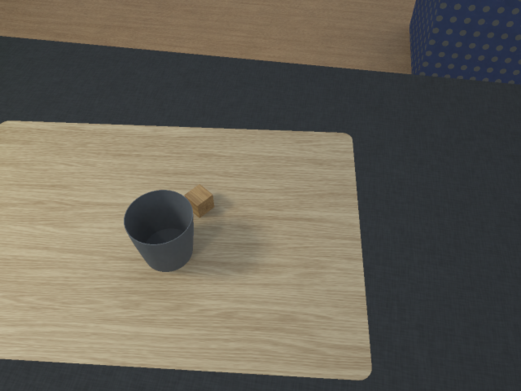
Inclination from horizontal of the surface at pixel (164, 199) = 84 deg
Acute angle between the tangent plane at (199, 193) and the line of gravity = 90 deg
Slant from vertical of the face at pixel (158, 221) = 8 deg
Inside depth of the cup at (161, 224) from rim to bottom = 0.078 meters
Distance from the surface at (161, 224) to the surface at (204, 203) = 0.071 meters
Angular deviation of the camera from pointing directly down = 39 deg
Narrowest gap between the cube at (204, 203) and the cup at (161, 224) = 0.032 meters
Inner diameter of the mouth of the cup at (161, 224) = 0.089 meters
